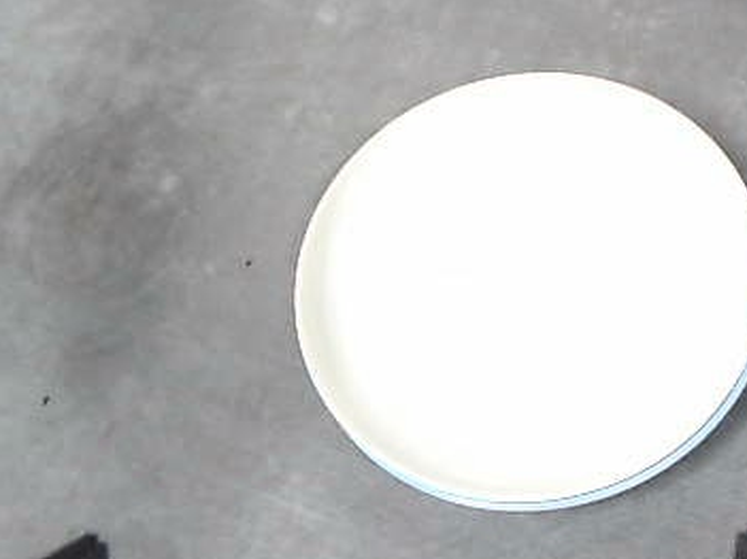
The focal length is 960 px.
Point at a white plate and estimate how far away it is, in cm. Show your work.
Pixel: (535, 283)
Edges: (320, 398), (746, 186)
Size in the image = sqrt((746 - 320)**2 + (398 - 186)**2) = 476 px
True size ~ 20.7 cm
Distance = focal length * true size / size in the image = 960 * 20.7 / 476 = 41.7 cm
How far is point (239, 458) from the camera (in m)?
0.44
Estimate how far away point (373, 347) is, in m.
0.44
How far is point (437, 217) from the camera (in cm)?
46.8
